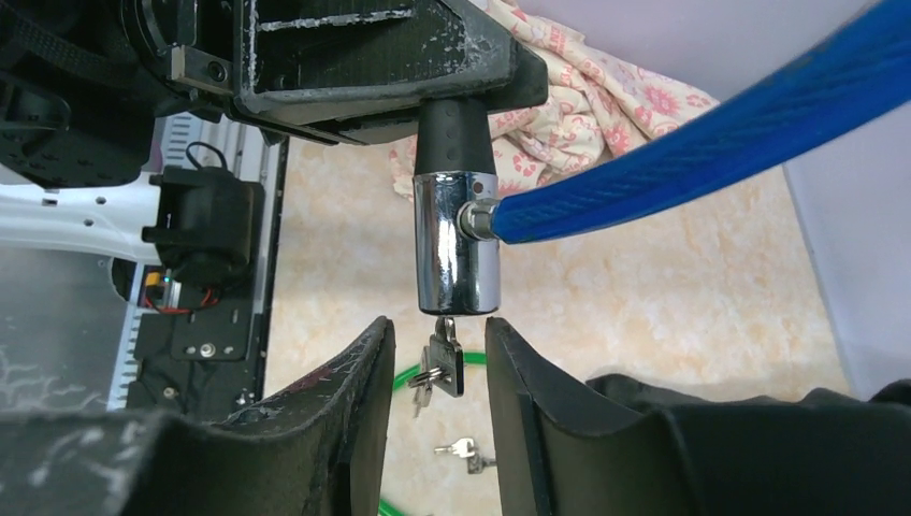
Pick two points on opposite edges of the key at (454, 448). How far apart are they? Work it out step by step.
Real size ≈ 4.0 cm
Endpoints: (436, 448), (475, 448)
Size in pixels = 475 - 436 = 39 px
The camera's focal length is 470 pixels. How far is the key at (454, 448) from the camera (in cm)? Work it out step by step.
Depth = focal length × real size / size in pixels = 470 × 4.0 / 39 = 48.2 cm
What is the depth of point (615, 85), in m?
0.54
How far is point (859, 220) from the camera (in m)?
0.61
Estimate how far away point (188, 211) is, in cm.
36.9
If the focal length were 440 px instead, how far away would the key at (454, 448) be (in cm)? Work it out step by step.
Depth = focal length × real size / size in pixels = 440 × 4.0 / 39 = 45.1 cm
